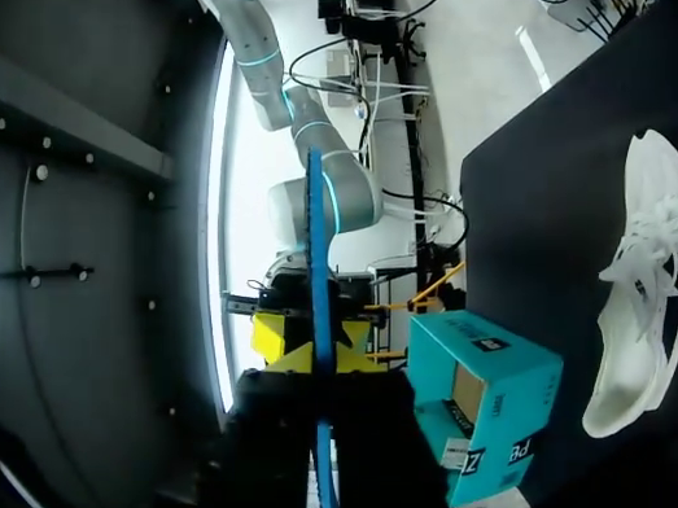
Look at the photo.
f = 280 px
Let me know the depth of the spot at pixel 377,354. I'd estimate 8.5 ft.
Tell me the distance from the viewpoint to the spot at pixel 122,416. That's 6.2 ft.
Estimate depth: the spot at pixel 446,70. Its depth is about 6.5 ft.
